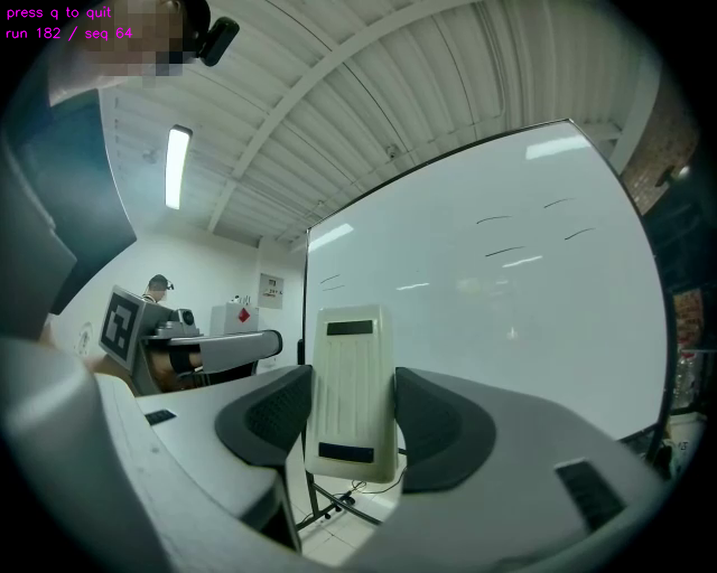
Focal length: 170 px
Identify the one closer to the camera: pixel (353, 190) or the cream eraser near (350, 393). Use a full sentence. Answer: Looking at pixel (353, 190) and the cream eraser near (350, 393), the camera sits closer to the cream eraser near (350, 393).
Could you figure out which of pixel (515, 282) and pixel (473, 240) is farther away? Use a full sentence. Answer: Ranking pixel (515, 282) and pixel (473, 240) by depth, the farther comes out as pixel (473, 240).
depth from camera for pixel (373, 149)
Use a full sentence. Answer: The camera sees pixel (373, 149) at a depth of 54.2 inches.
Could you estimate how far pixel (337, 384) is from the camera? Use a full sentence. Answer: The distance from the camera to pixel (337, 384) is 3.6 inches.
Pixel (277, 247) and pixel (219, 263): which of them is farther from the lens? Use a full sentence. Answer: Seen from the camera, of pixel (277, 247) and pixel (219, 263) the further one is pixel (277, 247).
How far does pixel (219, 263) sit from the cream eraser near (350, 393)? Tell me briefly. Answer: Straight-line distance, the cream eraser near (350, 393) to pixel (219, 263): 114.7 inches.
